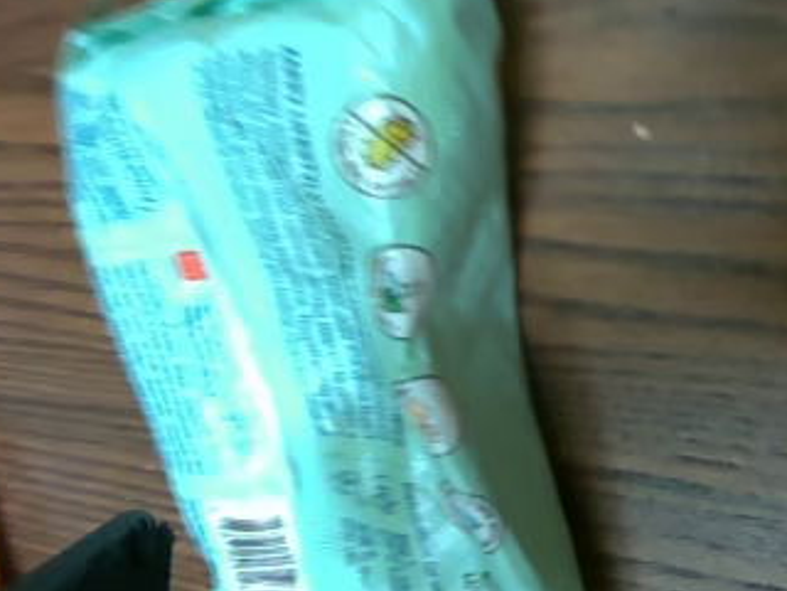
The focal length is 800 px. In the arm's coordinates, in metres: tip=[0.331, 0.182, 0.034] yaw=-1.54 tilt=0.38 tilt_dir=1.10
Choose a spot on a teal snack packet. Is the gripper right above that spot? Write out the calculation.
Teal snack packet: at (281, 116)
Where the gripper would land: (596, 415)
Error right in the image ≈ -0.038 m
Error up in the image ≈ 0.049 m
Image right, in the arm's axes = (cos(yaw), sin(yaw)) = (cos(-1.54), sin(-1.54)) = (0.031, -1.000)
Image up, in the arm's axes = (-sin(yaw), cos(yaw)) = (1.000, 0.031)
Move = error right × image right + error up × image up = -0.038 × (0.031, -1.000) + 0.049 × (1.000, 0.031) = (0.048, 0.040) m
Goal = tip + move = (0.331, 0.182) + (0.048, 0.040) = (0.379, 0.222) m
Distance to move = √(0.048² + 0.040²) = 0.062 m
Lined up (within 0.02 m)? 0.062 ≥ 0.02, so no
